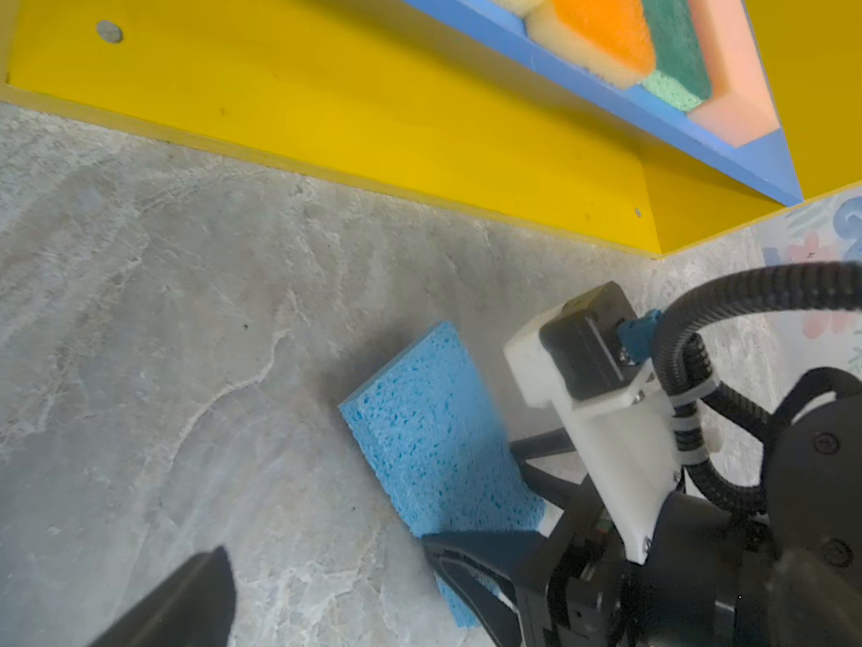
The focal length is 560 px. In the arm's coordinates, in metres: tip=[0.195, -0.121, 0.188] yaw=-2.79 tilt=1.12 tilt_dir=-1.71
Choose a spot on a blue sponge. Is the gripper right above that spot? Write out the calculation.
Blue sponge: pixel (422, 415)
Spot straight below the gripper: (159, 571)
Offset right in the picture ≈ 0.095 m
Offset up in the picture ≈ 0.061 m
Picture right, in the arm's axes = (cos(yaw), sin(yaw)) = (cos(-2.79), sin(-2.79)) = (-0.939, -0.344)
Picture up, in the arm's axes = (-sin(yaw), cos(yaw)) = (0.344, -0.939)
Move = offset right × picture right + offset up × picture up = 0.095 × (-0.939, -0.344) + 0.061 × (0.344, -0.939) = (-0.068, -0.090) m
Target = tip + move = (0.195, -0.121) + (-0.068, -0.090) = (0.127, -0.211) m
Distance to move = √((-0.068)² + (-0.090)²) = 0.113 m
Lined up (within 0.02 m)? 0.113 ≥ 0.02, so no
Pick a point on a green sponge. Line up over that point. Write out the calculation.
Green sponge: pixel (678, 80)
Spot straight below the gripper: (159, 571)
Offset right in the picture ≈ 0.153 m
Offset up in the picture ≈ 0.210 m
Picture right, in the arm's axes = (cos(yaw), sin(yaw)) = (cos(-2.79), sin(-2.79)) = (-0.939, -0.344)
Picture up, in the arm's axes = (-sin(yaw), cos(yaw)) = (0.344, -0.939)
Move = offset right × picture right + offset up × picture up = 0.153 × (-0.939, -0.344) + 0.210 × (0.344, -0.939) = (-0.071, -0.250) m
Target = tip + move = (0.195, -0.121) + (-0.071, -0.250) = (0.124, -0.371) m
Distance to move = √((-0.071)² + (-0.250)²) = 0.260 m
Lined up to begin with (within 0.02 m)? 0.260 ≥ 0.02, so no
